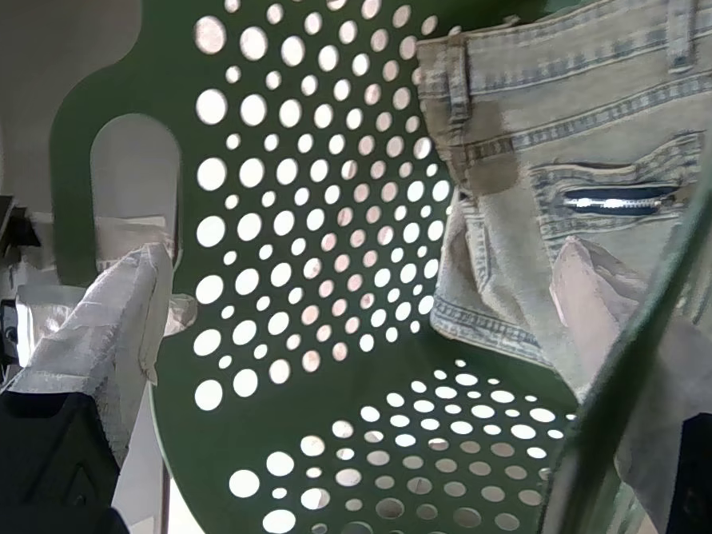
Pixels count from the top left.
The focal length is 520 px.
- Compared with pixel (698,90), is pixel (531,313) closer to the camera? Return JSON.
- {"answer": false}
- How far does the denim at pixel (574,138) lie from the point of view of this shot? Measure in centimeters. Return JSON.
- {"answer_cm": 37.1}
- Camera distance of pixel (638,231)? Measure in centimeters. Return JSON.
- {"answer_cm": 34.5}
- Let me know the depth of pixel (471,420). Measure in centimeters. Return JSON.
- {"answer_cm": 42.5}
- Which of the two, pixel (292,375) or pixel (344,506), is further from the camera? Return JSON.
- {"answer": "pixel (292,375)"}
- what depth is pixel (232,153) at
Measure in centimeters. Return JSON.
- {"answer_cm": 34.0}
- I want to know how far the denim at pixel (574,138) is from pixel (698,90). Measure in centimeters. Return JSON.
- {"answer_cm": 7.5}
